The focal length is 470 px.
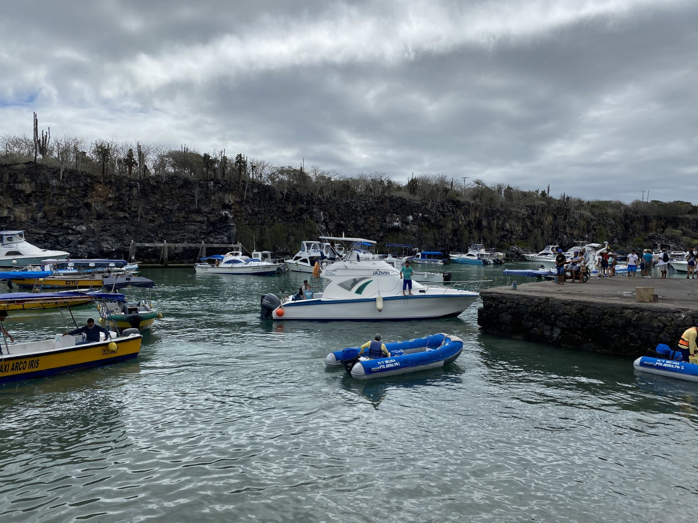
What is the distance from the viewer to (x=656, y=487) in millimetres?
7340

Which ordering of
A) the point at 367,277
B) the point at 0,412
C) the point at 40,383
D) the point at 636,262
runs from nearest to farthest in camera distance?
1. the point at 0,412
2. the point at 40,383
3. the point at 367,277
4. the point at 636,262

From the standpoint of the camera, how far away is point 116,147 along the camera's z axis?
3049 inches

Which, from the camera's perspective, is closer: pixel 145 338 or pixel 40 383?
pixel 40 383

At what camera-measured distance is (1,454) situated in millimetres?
8172

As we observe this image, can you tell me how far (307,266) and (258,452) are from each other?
41.6 m

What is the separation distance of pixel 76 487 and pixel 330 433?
4298mm

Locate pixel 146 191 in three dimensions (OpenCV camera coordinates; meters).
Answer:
(-29.35, -10.23, 67.94)

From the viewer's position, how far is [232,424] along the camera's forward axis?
942cm

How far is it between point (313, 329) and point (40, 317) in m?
13.6

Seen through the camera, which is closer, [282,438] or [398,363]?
[282,438]

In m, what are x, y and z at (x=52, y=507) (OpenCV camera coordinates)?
(-4.21, 3.48, 6.63)

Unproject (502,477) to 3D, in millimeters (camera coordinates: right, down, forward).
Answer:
(2476, 3493, 7562)

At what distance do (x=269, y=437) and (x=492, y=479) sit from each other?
4.05 meters

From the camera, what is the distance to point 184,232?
65.6m

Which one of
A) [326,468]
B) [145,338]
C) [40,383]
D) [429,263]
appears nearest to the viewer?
[326,468]

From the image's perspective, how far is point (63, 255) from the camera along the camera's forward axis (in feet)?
159

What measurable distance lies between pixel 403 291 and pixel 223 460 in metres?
13.9

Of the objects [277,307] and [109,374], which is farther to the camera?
[277,307]

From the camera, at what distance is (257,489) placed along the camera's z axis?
281 inches

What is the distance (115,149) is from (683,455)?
85.1 m

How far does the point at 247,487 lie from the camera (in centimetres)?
718

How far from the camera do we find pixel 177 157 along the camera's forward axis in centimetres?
7838
